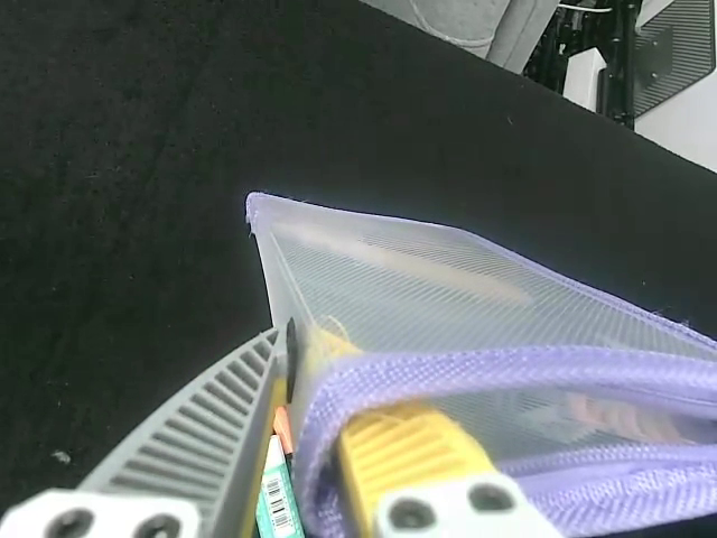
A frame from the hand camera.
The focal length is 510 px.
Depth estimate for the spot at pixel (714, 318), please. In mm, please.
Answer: The spot at pixel (714, 318) sits about 360 millimetres away.
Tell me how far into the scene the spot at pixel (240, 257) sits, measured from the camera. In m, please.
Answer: Close to 0.279 metres.
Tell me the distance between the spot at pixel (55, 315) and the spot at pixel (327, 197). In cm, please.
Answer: Roughly 15.5 centimetres in a straight line.
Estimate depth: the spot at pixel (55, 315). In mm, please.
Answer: Looks like 247 millimetres.
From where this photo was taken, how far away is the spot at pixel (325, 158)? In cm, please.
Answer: Estimated at 31.2 centimetres.
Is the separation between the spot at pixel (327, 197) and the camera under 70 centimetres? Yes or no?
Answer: Yes
